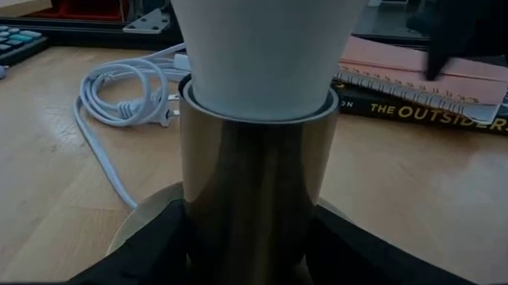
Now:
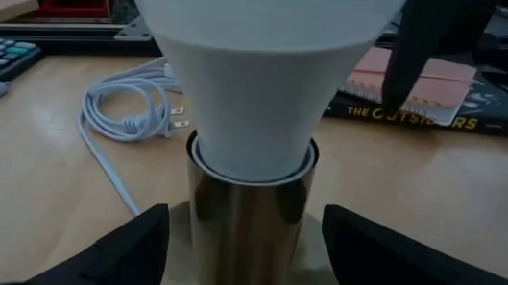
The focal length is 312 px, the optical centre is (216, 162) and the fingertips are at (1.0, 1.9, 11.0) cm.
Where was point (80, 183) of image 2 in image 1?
[68, 168]
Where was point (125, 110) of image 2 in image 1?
[124, 98]
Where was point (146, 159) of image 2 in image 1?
[140, 147]
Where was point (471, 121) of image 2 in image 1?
out of view
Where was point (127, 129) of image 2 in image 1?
[121, 113]
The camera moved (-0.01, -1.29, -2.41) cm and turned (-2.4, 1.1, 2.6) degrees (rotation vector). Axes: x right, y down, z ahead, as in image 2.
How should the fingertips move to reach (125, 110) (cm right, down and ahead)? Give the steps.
Same point in image 1: (124, 98)
Lens distortion: small
Without the rotation = (124, 98) rotated by (2.4, -1.1, -2.6) degrees = (113, 88)
Disparity in y = 88 - 110 = -22 px
Pixels from centre = 88 - 162 = -74 px
Depth = (focal length × move down - pixels from centre × move ahead) / disparity = (312 × (-1.29) - (-74) × (-2.41)) / (-22) = (-402.48 - 178.34) / (-22) = -580.82 / (-22) = 26.4 cm
Right of the camera = (x - centre x) × depth / focal length = (125 - 216) × 26.4 / 312 = -7.7 cm
Down from the camera = (y - centre y) × depth / focal length = (110 - 162) × 26.4 / 312 = -4.4 cm
Offset = (right, down, depth) - fingertips = (-7.7, -4.4, 26.4) - (1.0, 1.9, 11.0) = (-8.7, -6.3, 15.4) cm
Would the fingertips close on that exact spot? no
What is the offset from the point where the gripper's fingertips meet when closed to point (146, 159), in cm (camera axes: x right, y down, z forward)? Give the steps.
Same point in image 1: (140, 147)
Lens distortion: small
Without the rotation = (140, 147) rotated by (2.4, -1.1, -2.6) degrees = (133, 137)
Disparity in y = 137 - 159 = -22 px
Pixels from centre = 137 - 162 = -25 px
Depth = (focal length × move down - pixels from centre × move ahead) / disparity = (312 × (-1.29) - (-25) × (-2.41)) / (-22) = (-402.48 - 60.25) / (-22) = -462.73 / (-22) = 21.0 cm
Right of the camera = (x - centre x) × depth / focal length = (146 - 216) × 21.0 / 312 = -4.7 cm
Down from the camera = (y - centre y) × depth / focal length = (159 - 162) × 21.0 / 312 = -0.2 cm
Offset = (right, down, depth) - fingertips = (-4.7, -0.2, 21.0) - (1.0, 1.9, 11.0) = (-5.7, -2.1, 10.0) cm
Would the fingertips close on that exact spot? no
